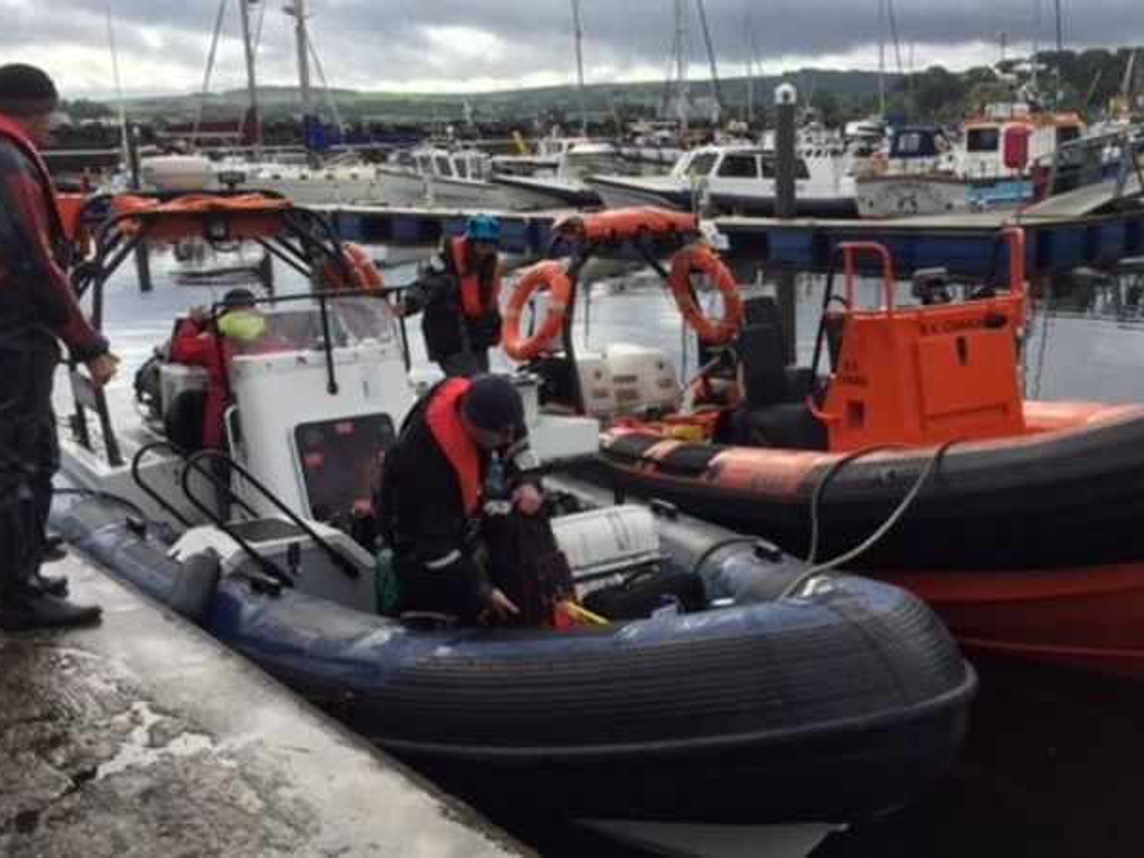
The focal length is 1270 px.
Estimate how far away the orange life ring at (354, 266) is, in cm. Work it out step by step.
Opposite edges: (317, 276), (382, 276)
True size ≈ 34.6 cm
Size in pixels = 382 - 317 = 65 px
Distance = focal length * true size / size in pixels = 1270 * 34.6 / 65 = 676.0 cm
